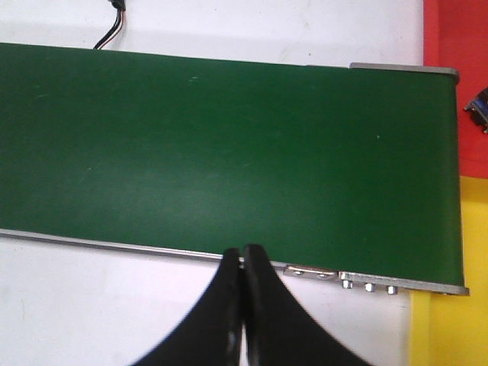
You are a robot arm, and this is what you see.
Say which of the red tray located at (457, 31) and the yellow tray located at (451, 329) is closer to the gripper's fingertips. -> yellow tray
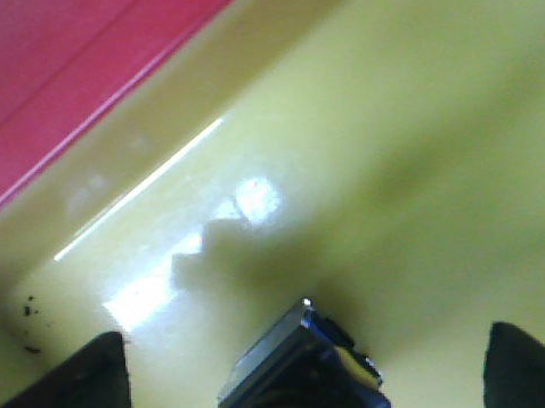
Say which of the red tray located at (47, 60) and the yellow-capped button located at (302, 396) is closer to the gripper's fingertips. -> yellow-capped button
